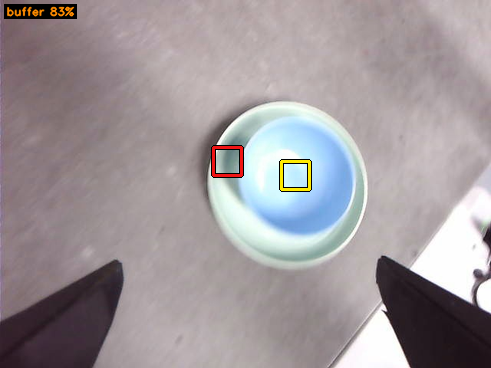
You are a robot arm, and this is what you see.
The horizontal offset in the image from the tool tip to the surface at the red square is 3.0cm left.
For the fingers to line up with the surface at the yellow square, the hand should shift 5.5cm right.
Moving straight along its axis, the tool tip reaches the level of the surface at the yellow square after 31.3cm.
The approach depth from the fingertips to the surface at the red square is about 29.6cm.
